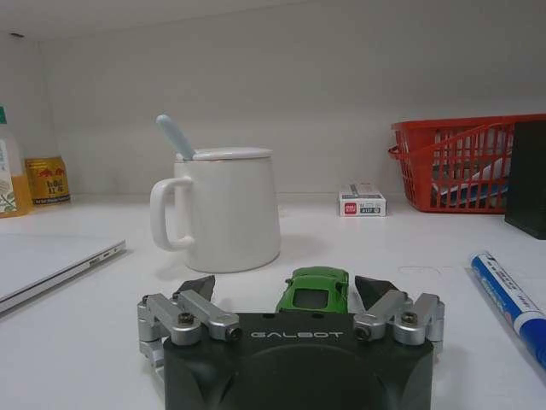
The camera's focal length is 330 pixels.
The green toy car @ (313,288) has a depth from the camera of 19.0 centimetres.
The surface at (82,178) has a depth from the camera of 75.4 centimetres.
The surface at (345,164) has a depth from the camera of 60.3 centimetres.
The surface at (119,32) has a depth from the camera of 65.7 centimetres.
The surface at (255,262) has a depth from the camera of 28.4 centimetres.
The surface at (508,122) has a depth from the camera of 38.1 centimetres.
